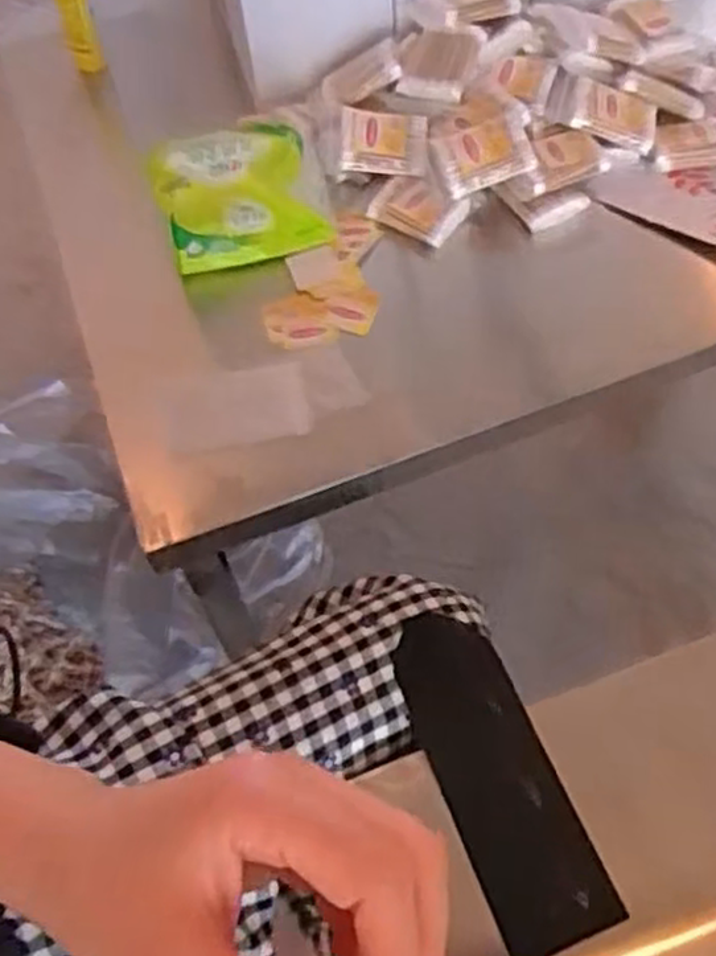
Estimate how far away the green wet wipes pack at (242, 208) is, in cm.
72.0
